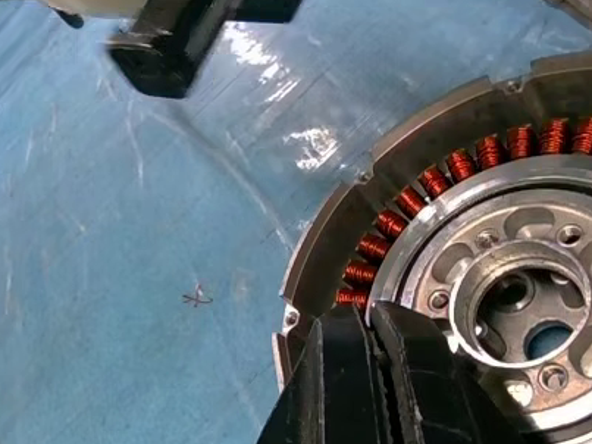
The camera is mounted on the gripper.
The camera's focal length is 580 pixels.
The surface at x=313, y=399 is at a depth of 6.7 centimeters.
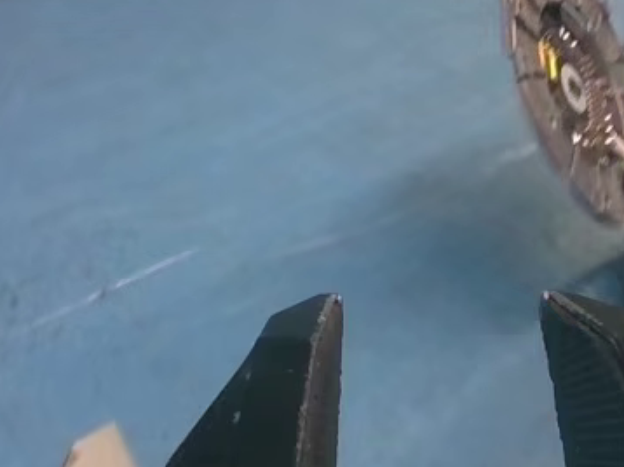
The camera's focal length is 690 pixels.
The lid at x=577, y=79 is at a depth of 21.1 centimeters.
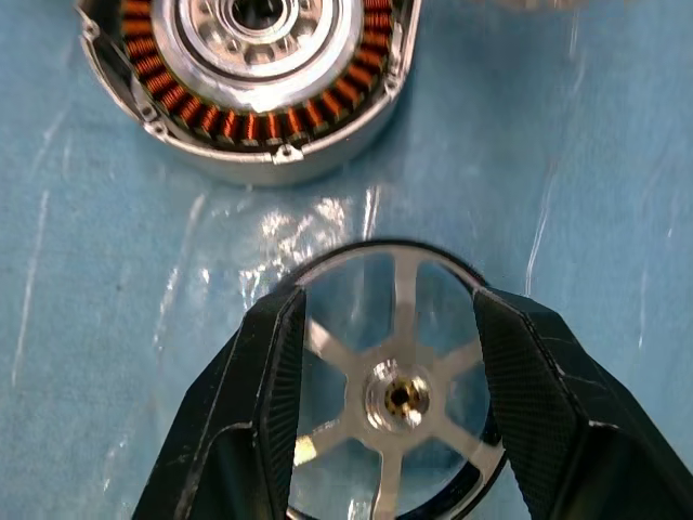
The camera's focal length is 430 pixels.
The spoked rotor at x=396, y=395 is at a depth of 11.6 centimeters.
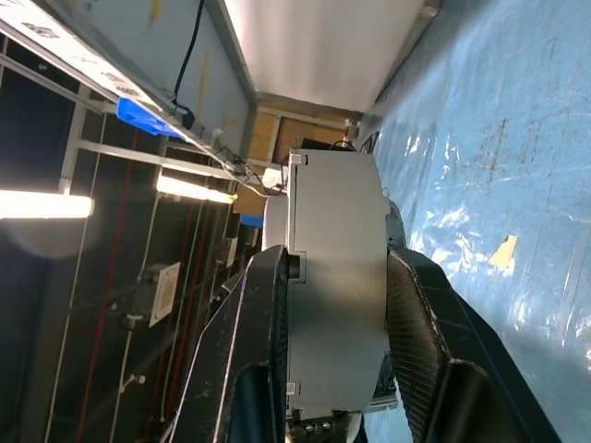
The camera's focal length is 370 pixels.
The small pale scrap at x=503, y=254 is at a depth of 27.1 centimeters.
